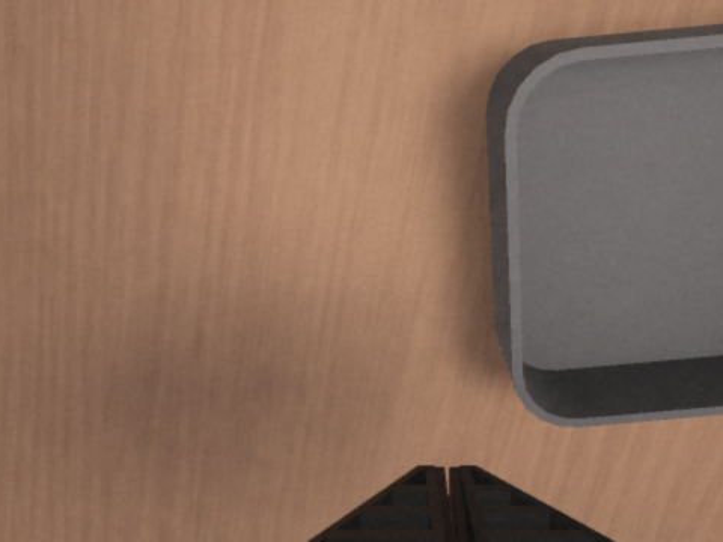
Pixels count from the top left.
Query: How far must you still advance to be level with the tray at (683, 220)?
Result: 8.4 centimetres along the approach axis.
Query: How far must you still advance to be level with point (289, 29)?
Result: 8.5 centimetres along the approach axis.
Query: How far must you still advance to be level with point (615, 365)?
Result: 8.4 centimetres along the approach axis.
Query: How far must you still advance to be level with point (359, 17)?
Result: 8.5 centimetres along the approach axis.
Query: Is the gripper more to the left than the tray is? (Y/N)
Result: Y
Query: distance left right from fingers to point (615, 365)?
Result: Estimate: 5.9 centimetres to the right.
Query: Relative to the gripper, is point (289, 29) on the left? (Y/N)
Result: Y
